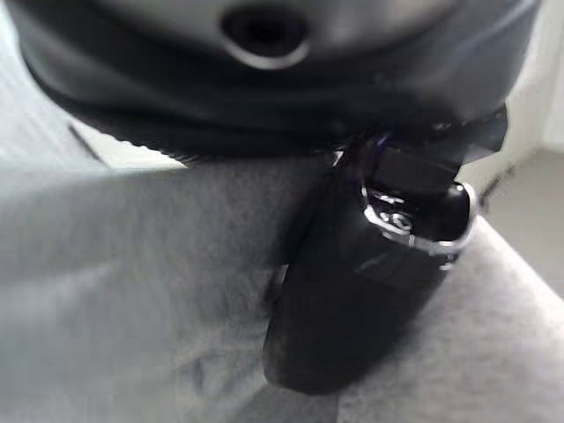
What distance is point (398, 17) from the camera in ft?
0.145

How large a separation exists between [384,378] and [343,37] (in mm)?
75

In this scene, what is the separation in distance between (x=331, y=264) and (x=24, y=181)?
0.082m

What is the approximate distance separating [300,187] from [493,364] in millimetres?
58

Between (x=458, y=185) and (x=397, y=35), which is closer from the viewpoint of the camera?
(x=397, y=35)

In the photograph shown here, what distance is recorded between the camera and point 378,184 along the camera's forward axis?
63 millimetres

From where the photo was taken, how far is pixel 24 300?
64 mm

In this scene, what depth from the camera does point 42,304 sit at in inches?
2.60

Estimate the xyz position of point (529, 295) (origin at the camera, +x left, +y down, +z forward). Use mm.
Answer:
(-54, 17, 61)

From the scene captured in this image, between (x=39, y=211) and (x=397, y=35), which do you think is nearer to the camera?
(x=397, y=35)

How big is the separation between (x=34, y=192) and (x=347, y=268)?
0.079 metres

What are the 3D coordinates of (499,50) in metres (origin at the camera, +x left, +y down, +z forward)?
(-0.035, -0.029, 0.045)

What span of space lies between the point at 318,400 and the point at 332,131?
7.6 centimetres

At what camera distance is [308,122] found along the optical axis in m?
0.062

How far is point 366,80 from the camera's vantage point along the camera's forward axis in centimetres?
5.0

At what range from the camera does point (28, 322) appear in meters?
0.064

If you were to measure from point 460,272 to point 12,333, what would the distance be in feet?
0.363

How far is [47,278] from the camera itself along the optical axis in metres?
0.068

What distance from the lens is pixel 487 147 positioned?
69mm

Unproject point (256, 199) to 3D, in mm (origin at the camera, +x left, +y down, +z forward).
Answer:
(10, -6, 67)
